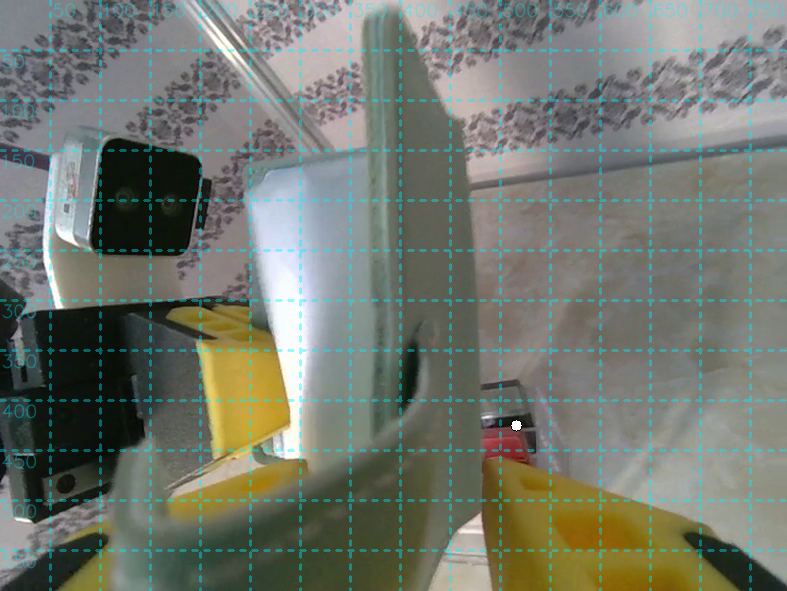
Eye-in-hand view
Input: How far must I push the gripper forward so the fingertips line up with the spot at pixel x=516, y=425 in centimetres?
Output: 23.0
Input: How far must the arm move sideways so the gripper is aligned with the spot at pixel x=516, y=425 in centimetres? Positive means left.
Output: -9.6
